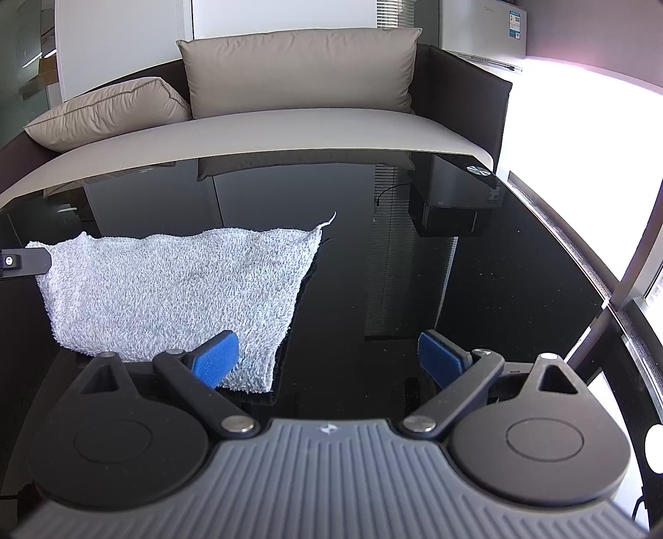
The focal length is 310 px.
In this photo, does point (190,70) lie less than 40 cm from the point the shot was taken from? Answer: No.
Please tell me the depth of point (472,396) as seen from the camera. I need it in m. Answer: 0.067 m from the camera.
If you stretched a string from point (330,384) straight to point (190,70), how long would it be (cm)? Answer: Roughly 134.7 cm.
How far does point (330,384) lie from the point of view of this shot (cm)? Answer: Looks like 16.1 cm.
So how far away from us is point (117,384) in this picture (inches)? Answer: Roughly 2.5 in from the viewpoint.
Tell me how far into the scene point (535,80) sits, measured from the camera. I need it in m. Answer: About 1.041 m from the camera.
